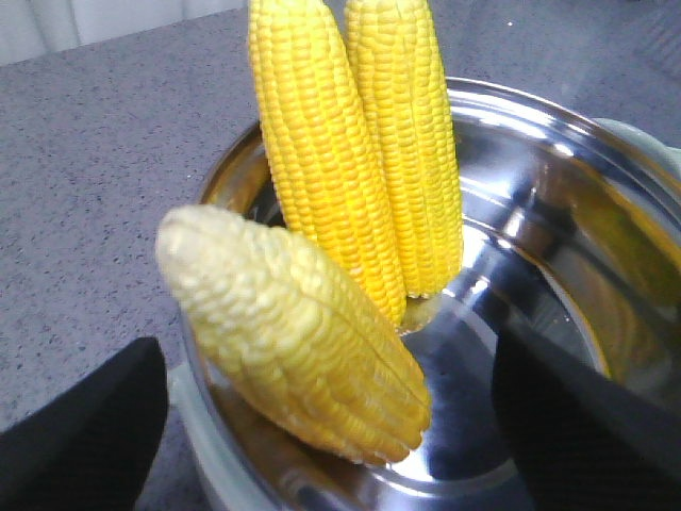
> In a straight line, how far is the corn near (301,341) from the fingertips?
Close to 1.5 cm.
